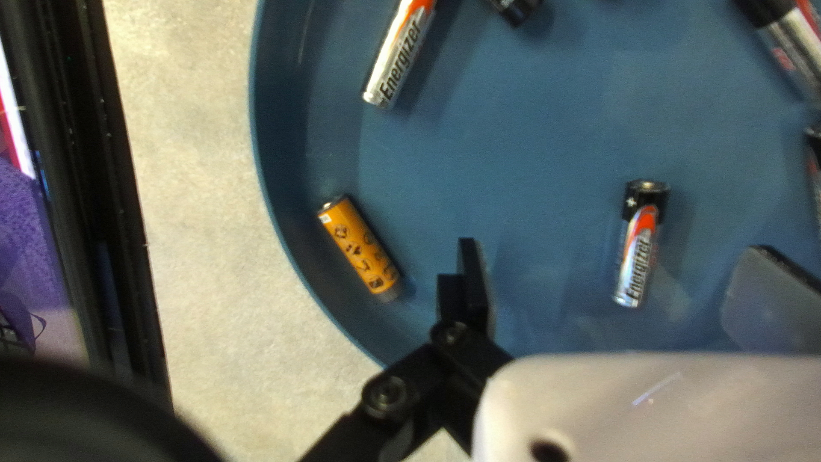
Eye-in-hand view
Query: Suppose you trimmed away the right half of the picture. Would most of the blue tray at (631, 89) remain?
(A) yes (B) no
Result: (B) no
Query: Does moving the blue tray at (631, 89) to the image centre require decreasing its x-coordinate?
(A) yes (B) no
Result: (A) yes
